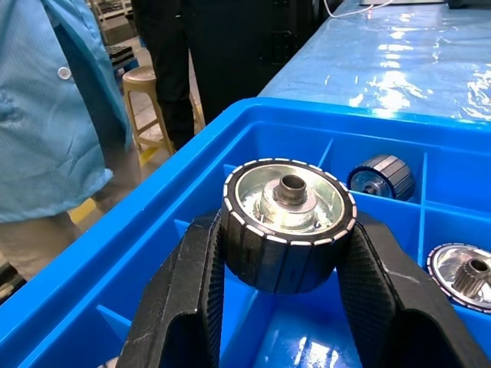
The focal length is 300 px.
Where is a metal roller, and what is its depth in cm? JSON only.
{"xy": [288, 214], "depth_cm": 7.7}
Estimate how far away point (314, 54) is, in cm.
47.7
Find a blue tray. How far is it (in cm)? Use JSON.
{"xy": [69, 318], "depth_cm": 10.3}
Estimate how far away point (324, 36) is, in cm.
56.6
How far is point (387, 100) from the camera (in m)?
0.32
